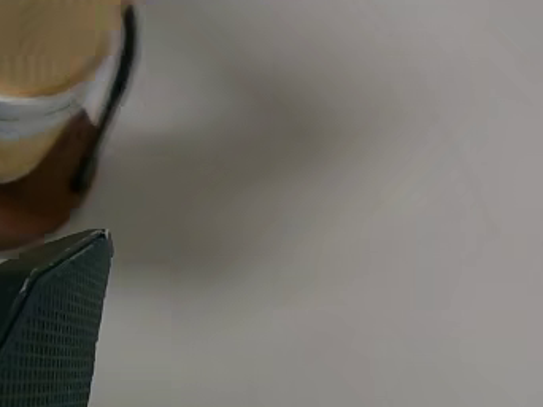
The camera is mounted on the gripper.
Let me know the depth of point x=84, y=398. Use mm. about 90 mm
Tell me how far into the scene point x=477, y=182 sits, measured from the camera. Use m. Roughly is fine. about 0.47 m
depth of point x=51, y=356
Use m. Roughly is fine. about 0.08 m
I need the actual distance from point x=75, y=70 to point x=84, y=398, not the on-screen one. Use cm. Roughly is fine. about 16 cm
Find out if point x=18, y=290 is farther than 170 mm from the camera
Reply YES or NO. NO
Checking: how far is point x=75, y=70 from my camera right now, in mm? about 227 mm
